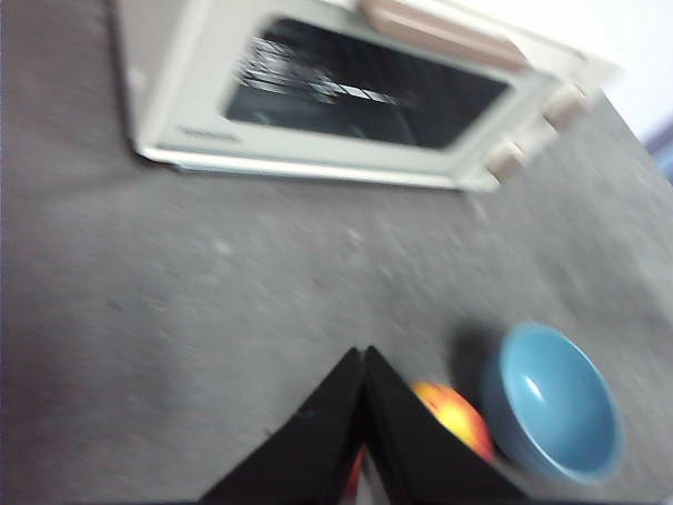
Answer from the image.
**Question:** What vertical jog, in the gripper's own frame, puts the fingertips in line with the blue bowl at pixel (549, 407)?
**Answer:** 9 in down

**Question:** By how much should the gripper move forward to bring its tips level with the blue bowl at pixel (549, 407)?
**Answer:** approximately 10 in

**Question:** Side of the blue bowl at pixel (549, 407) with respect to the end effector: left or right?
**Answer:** right

